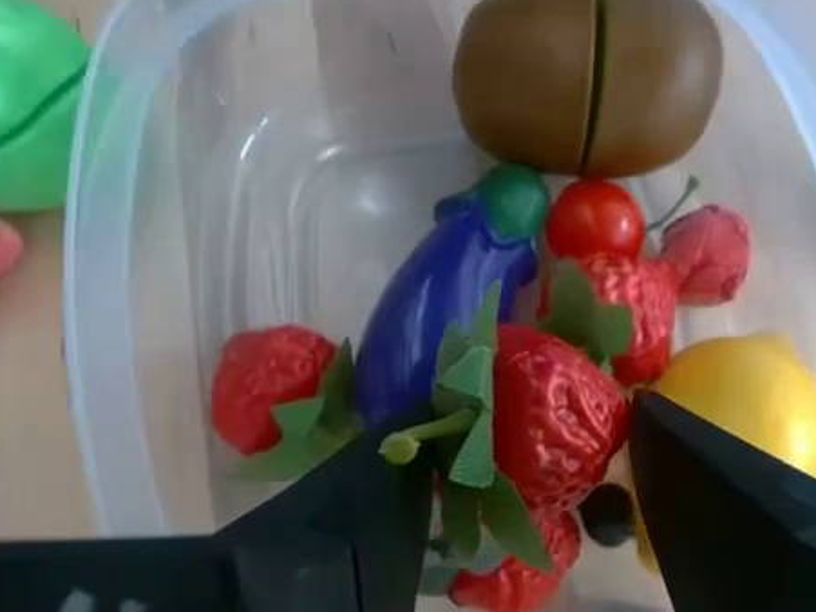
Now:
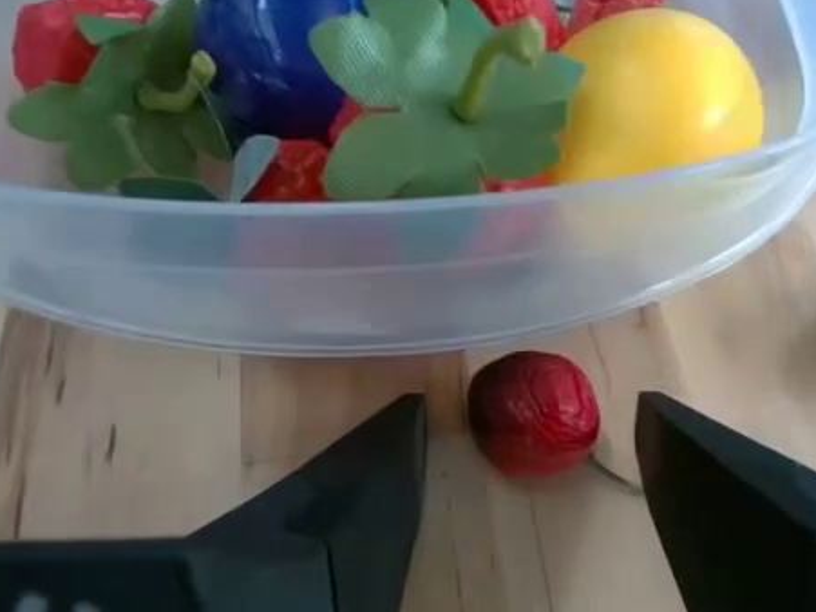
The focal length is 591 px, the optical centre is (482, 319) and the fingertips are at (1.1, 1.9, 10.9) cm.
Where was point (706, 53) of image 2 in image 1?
[793, 400]
